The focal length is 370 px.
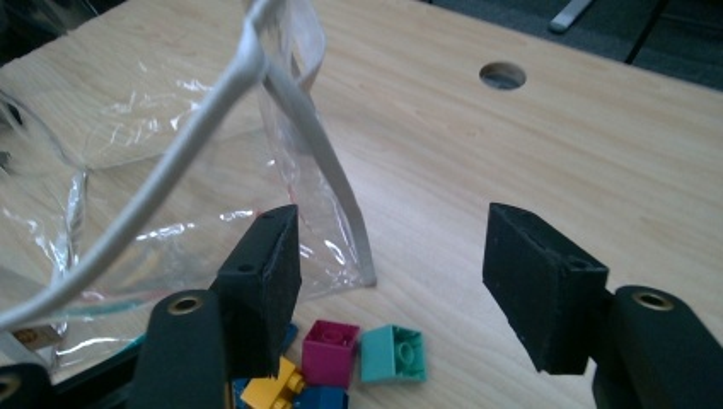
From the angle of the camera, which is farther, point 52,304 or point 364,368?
point 364,368

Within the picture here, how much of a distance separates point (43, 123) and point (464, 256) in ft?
1.565

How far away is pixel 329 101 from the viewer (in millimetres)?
401

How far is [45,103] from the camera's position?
43.6 cm

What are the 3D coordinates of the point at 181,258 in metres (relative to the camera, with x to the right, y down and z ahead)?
(-0.149, 0.045, 0.307)

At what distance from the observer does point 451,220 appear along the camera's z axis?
308 millimetres

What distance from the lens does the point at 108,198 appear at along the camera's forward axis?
1.140 feet

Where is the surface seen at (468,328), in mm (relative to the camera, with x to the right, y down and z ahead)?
(75, 87, 260)

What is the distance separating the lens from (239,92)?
0.374 ft

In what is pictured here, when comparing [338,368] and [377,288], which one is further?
[377,288]

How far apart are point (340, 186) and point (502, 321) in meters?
0.157

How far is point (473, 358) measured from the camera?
0.248m

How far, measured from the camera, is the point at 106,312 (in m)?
0.284

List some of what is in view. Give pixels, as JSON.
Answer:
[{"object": "clear bag", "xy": [171, 171]}]

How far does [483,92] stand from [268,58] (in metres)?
0.322

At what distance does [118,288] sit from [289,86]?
10.24 inches

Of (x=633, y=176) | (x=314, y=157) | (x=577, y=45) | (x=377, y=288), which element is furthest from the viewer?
(x=577, y=45)

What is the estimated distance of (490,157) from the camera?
1.123 feet
